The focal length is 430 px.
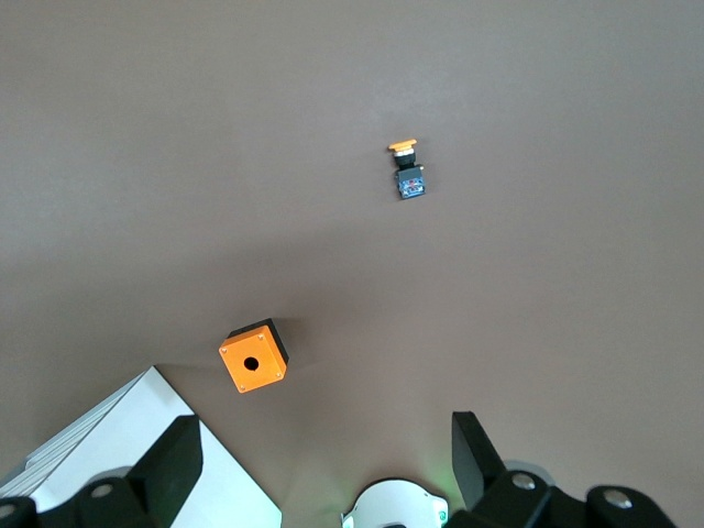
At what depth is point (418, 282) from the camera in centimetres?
65.7

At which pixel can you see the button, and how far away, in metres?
(406, 163), 0.601 metres

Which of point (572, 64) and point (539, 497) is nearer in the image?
point (539, 497)

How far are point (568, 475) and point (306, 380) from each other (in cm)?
49.6

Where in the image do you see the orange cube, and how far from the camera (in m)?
(255, 355), 0.615 m

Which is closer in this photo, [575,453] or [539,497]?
[539,497]

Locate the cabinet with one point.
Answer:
(142, 451)

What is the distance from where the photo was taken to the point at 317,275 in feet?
2.141

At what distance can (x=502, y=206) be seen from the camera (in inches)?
24.78

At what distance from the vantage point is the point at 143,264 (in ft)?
2.114

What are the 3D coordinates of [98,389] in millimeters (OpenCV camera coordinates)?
(-420, 204, 692)

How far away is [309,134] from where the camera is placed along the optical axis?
0.602 m

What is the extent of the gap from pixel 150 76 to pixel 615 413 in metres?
0.897

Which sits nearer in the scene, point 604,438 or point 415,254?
point 415,254

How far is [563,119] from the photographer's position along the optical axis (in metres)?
0.599

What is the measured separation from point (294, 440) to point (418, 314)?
306 mm

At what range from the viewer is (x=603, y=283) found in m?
0.660

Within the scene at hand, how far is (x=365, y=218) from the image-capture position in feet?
2.075

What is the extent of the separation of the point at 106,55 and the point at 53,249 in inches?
11.53

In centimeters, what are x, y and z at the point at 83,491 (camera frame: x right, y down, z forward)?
(-6.6, 5.5, 10.2)
